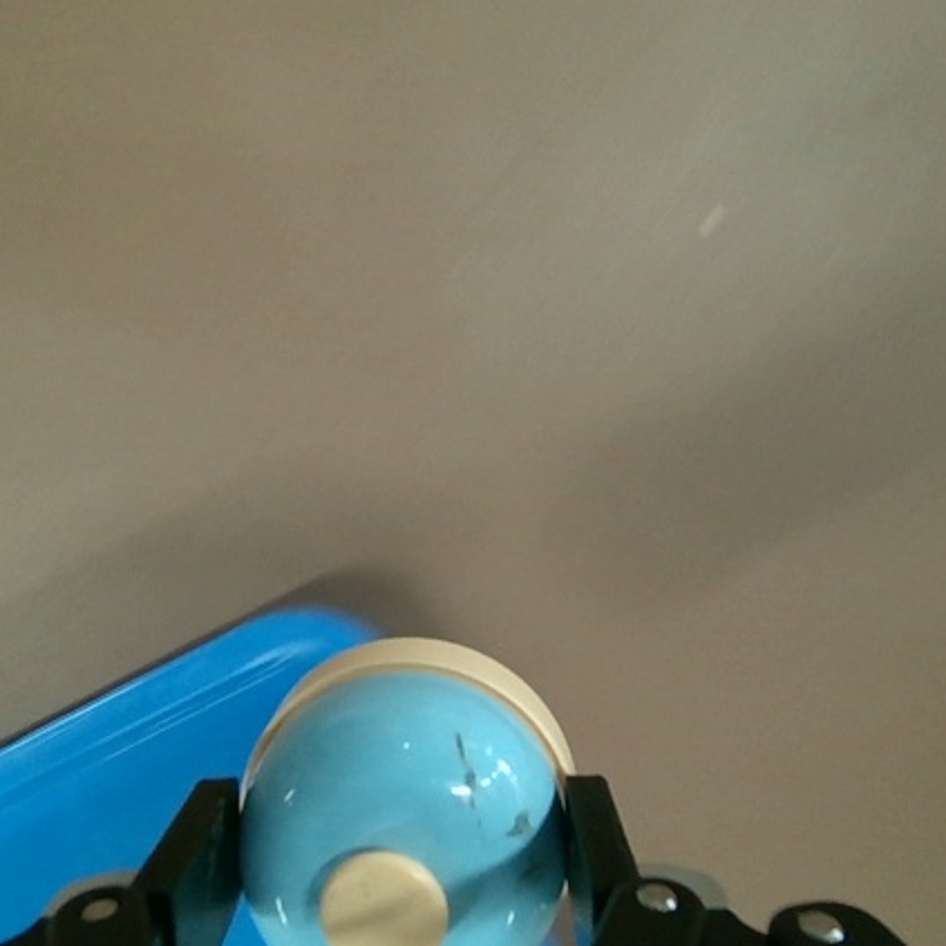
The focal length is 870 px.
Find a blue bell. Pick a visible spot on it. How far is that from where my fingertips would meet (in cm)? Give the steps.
Where the fingertips would meet: at (399, 815), depth ≈ 16.4 cm
Blue bell: at (403, 846), depth ≈ 13.2 cm
Forward = object depth - fingertip depth = 13.2 - 16.4 = -3.2 cm
Right of the fingertips ≈ 0.3 cm
Down from the fingertips ≈ -0.7 cm
Distance = √(forward² + right² + down²) = √((-3.2)² + 0.3² + (-0.7)²) = 3.3 cm
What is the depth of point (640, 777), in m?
0.330
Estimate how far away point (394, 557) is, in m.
0.318
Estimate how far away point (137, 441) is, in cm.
31.0
